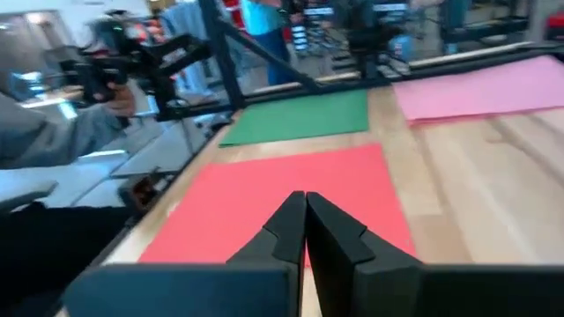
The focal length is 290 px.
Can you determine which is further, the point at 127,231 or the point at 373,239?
the point at 127,231

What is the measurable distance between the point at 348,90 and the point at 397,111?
0.187m

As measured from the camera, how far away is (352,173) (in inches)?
15.96

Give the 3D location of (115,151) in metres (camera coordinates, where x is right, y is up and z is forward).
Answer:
(-1.661, 0.077, 2.884)

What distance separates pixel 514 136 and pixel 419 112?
0.522 ft

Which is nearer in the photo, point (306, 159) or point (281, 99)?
point (306, 159)

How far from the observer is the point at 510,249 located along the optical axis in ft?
0.820

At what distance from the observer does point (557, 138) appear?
369 millimetres

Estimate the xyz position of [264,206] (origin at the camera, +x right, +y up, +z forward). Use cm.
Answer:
(-2.0, -6.3, 38.3)

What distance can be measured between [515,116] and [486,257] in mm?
306

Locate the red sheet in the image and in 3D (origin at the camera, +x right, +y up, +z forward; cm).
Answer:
(256, 195), at (-3.4, -5.2, 41.1)

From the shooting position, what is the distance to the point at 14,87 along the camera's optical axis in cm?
232.6

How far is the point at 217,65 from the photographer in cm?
75.1

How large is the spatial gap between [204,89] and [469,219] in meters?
2.500

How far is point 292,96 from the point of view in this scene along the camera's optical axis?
2.512ft

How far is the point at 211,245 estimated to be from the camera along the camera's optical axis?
0.338 meters

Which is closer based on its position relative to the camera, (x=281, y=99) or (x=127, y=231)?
(x=127, y=231)

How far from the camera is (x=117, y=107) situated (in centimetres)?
57.9
